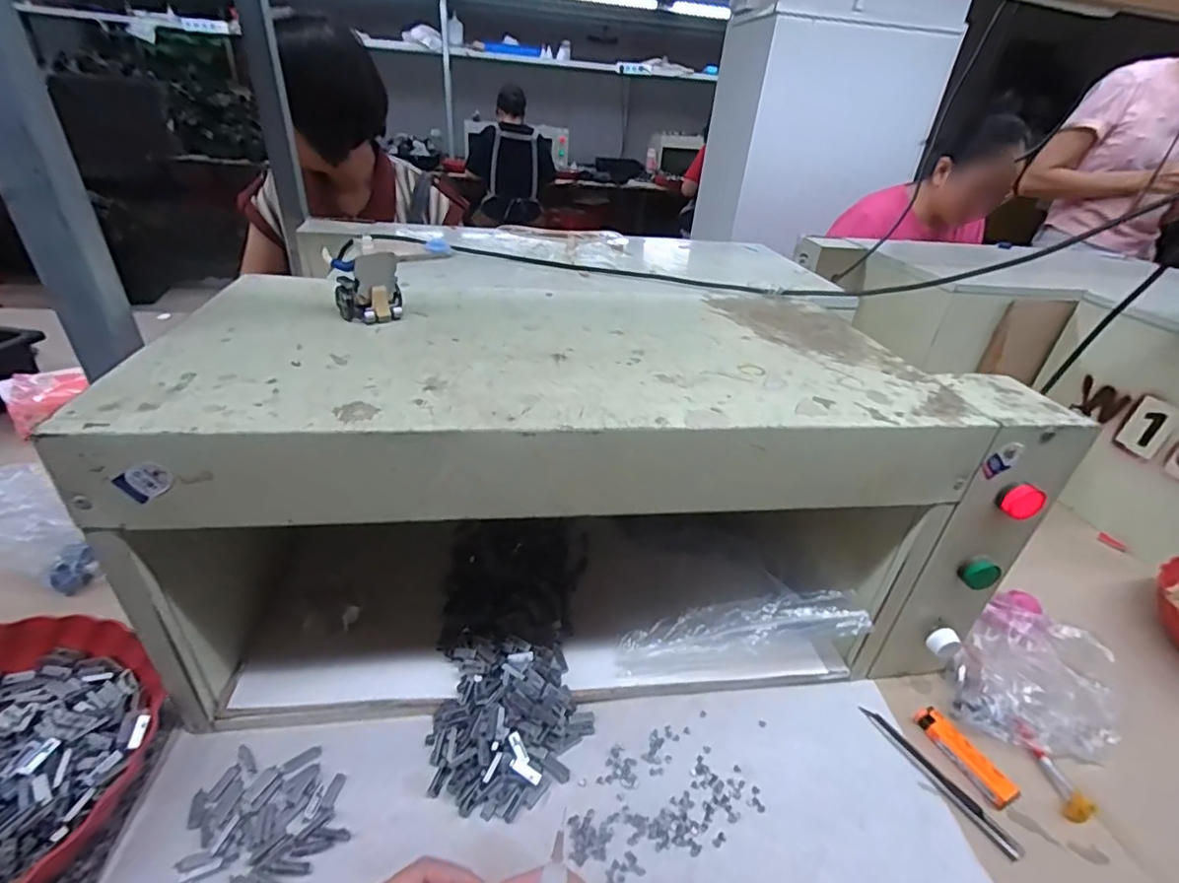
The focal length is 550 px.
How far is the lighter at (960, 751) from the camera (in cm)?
46.5
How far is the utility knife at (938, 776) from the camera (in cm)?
45.5
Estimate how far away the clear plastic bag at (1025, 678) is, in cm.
49.2
